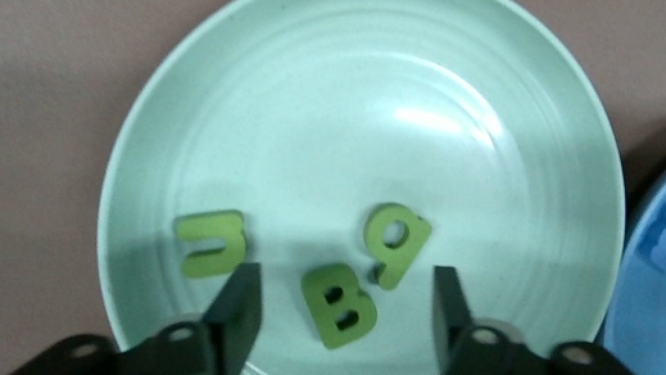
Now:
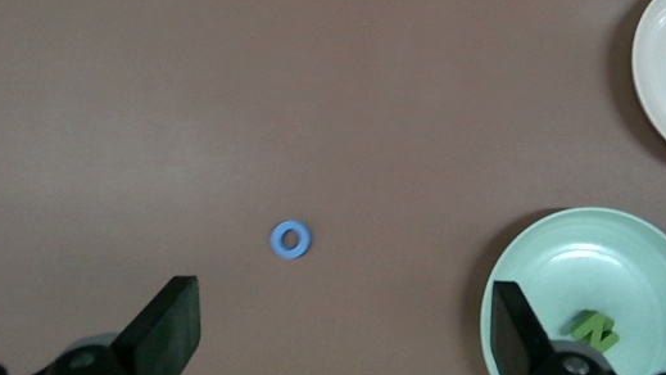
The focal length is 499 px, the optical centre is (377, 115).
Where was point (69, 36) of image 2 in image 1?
out of view
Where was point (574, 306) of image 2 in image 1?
[353, 189]
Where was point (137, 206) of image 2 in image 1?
out of view
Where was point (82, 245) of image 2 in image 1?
out of view
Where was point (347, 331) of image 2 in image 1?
out of view
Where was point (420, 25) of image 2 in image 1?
out of view
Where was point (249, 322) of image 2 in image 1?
out of view
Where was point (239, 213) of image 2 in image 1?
out of view
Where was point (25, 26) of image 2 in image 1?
out of view
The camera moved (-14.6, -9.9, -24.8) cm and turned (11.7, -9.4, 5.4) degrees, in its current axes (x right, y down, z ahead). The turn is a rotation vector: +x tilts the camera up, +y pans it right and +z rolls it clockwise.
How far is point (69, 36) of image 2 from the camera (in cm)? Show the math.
In image 1: out of view, so can't triangulate
Depth: about 46.6 cm
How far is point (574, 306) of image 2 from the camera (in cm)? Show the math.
In image 1: (353, 189)
Lens distortion: small
With the camera's turn undone = (353, 189) rotated by (-11.7, 9.4, -5.4) degrees = (449, 297)
Disparity in x = 449 - 574 = -125 px
Pixels from centre = 449 - 377 = 72 px
Depth = (focal length * move right - pixels from centre * move ahead) / disparity = (499 * (-14.6) - 72 * (-24.8)) / (-125) = (-7285.4 - (-1785.6)) / (-125) = -5499.8 / (-125) = 44.0 cm
